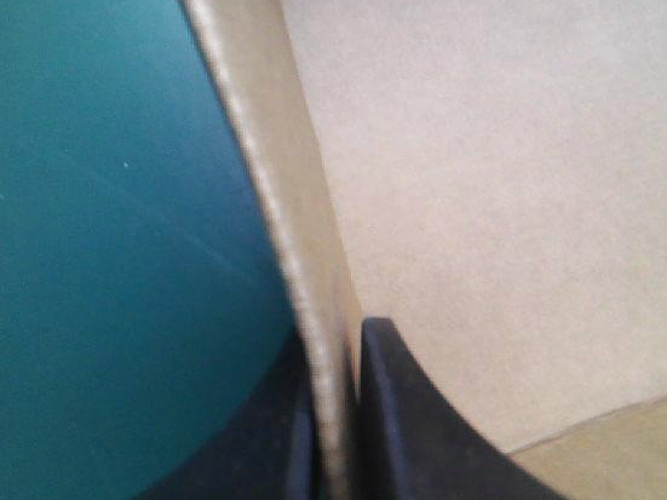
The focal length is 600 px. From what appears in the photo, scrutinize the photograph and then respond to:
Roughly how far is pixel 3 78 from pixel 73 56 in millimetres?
22

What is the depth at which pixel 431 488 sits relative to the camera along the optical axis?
0.066m

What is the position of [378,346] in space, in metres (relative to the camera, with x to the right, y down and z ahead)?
(0.008, 0.016, 0.103)

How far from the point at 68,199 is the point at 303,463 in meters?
0.144

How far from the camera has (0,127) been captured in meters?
0.185

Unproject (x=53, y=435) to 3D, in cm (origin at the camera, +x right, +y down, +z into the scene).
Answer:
(-8.6, 5.7, 19.3)

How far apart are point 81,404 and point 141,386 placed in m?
0.019

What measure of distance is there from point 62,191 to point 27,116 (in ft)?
0.083

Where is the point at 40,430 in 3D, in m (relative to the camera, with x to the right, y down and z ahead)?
(-0.090, 0.055, 0.193)

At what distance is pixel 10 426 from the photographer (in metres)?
0.193

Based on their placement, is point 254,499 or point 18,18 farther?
point 18,18

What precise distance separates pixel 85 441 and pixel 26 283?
52mm

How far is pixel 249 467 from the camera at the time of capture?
2.78 inches

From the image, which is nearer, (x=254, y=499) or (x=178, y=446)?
(x=254, y=499)

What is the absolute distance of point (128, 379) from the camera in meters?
0.192

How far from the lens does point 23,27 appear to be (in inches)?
7.18

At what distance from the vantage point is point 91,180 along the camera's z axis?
18.6 centimetres

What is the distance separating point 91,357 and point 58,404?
1.8cm

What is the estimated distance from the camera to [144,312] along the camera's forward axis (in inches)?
7.48

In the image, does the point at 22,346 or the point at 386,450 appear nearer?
the point at 386,450

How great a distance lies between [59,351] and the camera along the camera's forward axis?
7.52 inches
